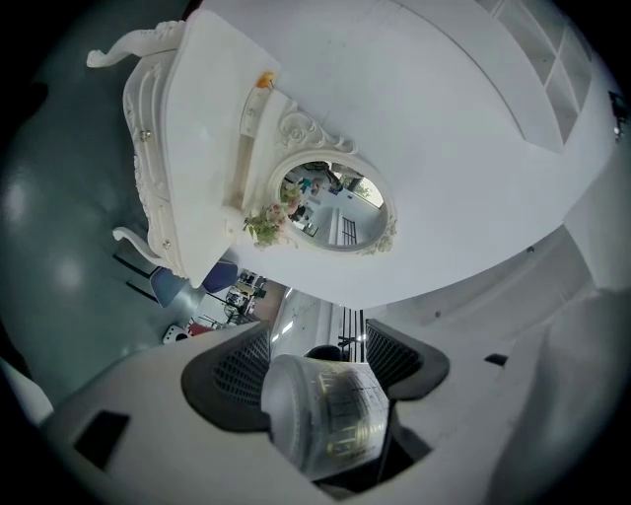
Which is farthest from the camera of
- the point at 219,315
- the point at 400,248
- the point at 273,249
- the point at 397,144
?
the point at 219,315

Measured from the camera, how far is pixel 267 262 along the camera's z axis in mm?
1074

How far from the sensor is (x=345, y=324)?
356.2 centimetres

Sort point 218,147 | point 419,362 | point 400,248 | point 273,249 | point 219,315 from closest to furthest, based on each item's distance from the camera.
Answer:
point 419,362
point 218,147
point 400,248
point 273,249
point 219,315

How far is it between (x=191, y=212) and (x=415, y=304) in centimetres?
545.8

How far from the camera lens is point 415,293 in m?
1.12

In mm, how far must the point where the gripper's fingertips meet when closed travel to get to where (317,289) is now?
1178

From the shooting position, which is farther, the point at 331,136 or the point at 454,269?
the point at 454,269

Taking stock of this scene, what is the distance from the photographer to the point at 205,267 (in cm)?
64.2

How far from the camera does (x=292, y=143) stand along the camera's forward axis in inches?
20.32

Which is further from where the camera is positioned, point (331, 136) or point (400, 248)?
point (400, 248)

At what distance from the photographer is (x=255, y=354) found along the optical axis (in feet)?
0.22

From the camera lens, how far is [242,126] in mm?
392

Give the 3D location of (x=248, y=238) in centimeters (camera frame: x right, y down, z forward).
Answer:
(-34.2, -6.2, 70.4)

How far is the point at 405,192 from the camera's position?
60.3 cm

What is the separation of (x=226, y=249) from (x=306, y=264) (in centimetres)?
51.9

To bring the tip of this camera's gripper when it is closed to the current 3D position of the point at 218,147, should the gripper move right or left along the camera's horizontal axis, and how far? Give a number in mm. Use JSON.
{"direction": "left", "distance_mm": 325}

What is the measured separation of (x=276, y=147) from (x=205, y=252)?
0.56 metres

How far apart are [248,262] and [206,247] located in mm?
539

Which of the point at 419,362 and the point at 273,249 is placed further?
the point at 273,249

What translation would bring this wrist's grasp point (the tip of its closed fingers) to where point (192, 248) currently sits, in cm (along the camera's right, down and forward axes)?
(-49.8, -6.3, 37.5)

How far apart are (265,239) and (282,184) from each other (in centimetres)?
33.3

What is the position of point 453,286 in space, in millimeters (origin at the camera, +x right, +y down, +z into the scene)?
(3929, 1046, 3381)

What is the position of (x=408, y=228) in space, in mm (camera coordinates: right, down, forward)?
(486, -119, 719)

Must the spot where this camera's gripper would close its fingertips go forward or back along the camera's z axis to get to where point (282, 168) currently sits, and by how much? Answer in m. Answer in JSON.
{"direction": "forward", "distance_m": 0.469}

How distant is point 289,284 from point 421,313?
180.34 inches

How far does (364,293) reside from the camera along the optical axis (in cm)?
120.7
